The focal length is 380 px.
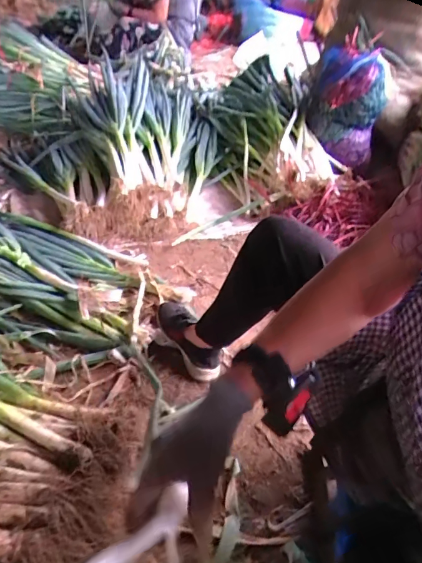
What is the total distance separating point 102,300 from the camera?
1015mm

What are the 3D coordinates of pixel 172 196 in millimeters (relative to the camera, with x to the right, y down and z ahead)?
(-133, -293, 1333)

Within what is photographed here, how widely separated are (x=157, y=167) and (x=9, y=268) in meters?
0.628

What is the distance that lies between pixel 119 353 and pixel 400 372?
69.0 cm

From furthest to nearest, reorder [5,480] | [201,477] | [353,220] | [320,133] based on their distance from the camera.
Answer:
[320,133] → [353,220] → [5,480] → [201,477]

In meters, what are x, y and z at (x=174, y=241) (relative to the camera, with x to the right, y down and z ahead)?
(-0.122, -0.133, 1.285)

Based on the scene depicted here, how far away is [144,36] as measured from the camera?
2149mm

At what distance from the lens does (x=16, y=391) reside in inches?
30.30

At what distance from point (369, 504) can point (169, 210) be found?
1075mm

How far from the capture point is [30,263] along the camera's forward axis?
43.76 inches

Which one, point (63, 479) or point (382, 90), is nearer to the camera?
point (63, 479)

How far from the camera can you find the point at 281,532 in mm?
680

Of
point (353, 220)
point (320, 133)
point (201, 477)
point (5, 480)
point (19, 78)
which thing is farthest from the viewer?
point (19, 78)

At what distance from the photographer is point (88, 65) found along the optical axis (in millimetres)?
1825

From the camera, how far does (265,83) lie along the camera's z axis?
168.6 cm

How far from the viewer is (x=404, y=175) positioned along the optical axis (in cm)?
144.3

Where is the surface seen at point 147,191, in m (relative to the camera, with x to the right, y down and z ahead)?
(-0.212, -0.298, 1.272)

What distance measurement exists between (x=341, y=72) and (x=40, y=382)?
1.372 meters

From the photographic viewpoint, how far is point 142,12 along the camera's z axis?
213.6cm

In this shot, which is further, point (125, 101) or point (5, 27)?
point (5, 27)

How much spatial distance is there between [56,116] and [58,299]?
126.3 centimetres

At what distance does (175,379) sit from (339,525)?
0.532m

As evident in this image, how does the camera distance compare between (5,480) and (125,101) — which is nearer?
(5,480)
